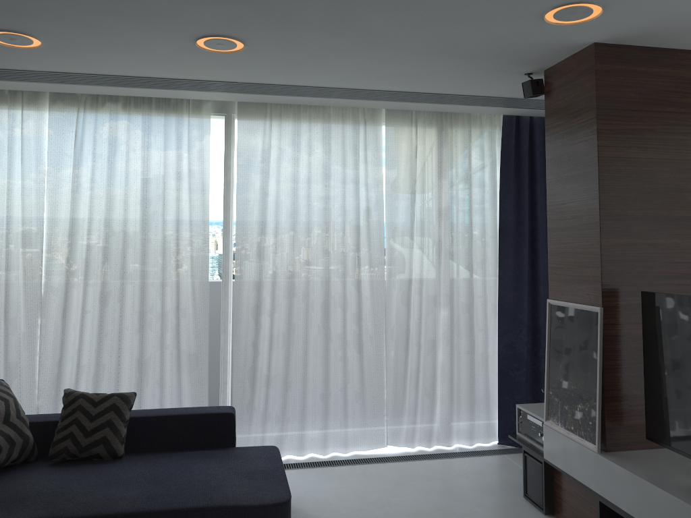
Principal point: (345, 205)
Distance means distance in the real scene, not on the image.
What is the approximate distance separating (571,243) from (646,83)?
92cm

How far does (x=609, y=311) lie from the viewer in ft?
9.72

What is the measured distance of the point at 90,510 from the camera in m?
2.69

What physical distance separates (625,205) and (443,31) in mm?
1272

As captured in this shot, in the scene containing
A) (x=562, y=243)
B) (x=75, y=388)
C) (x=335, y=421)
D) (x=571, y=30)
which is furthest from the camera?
(x=335, y=421)

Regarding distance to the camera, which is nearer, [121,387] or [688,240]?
[688,240]

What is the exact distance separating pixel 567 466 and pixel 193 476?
195 centimetres

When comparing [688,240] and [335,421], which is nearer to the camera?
[688,240]

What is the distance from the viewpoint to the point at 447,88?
3946 millimetres

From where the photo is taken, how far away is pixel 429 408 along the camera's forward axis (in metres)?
4.47

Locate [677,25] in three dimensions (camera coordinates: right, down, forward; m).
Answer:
(1.57, -0.86, 2.82)

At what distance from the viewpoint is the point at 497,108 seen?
449 cm

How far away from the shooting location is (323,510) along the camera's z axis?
3409 millimetres

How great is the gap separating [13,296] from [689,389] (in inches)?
157

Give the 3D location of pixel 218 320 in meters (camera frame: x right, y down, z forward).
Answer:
(-0.93, 0.84, 4.37)

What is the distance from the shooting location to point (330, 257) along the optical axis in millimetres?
4392

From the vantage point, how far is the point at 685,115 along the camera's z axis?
3.13 metres

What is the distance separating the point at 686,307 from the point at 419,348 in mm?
2180

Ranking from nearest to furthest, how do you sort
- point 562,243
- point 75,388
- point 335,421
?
point 562,243 → point 75,388 → point 335,421

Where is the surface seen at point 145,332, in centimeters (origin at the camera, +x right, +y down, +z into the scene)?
(-139, 88, 414)

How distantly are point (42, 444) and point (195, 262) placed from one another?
144 cm

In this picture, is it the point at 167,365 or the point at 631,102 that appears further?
the point at 167,365

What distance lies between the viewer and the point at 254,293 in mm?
4272
